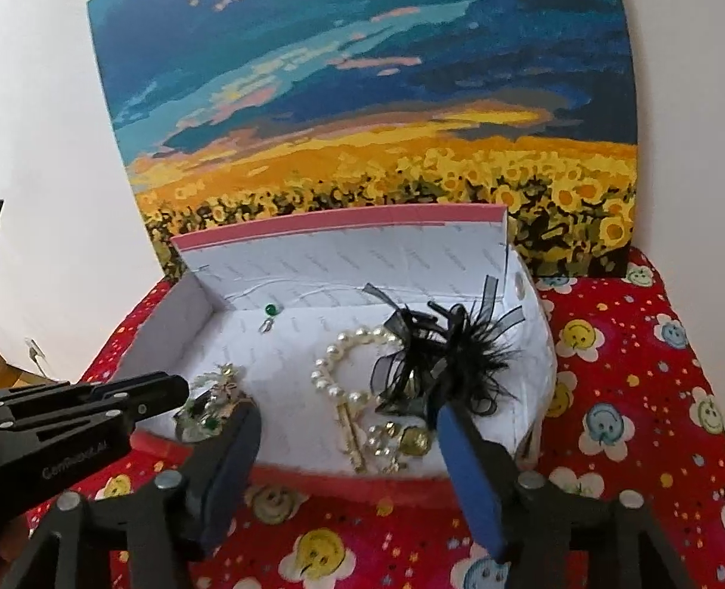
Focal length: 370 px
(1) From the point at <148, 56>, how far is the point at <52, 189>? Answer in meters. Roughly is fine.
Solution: 0.35 meters.
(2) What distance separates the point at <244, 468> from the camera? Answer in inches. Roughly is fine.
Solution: 4 inches.
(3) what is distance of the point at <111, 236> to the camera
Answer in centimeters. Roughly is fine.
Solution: 46 centimeters.
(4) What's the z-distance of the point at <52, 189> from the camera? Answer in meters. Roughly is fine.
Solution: 0.42 meters.
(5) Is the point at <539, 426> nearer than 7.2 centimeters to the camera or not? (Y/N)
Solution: N.
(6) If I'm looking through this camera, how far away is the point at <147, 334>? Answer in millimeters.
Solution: 267 millimeters.
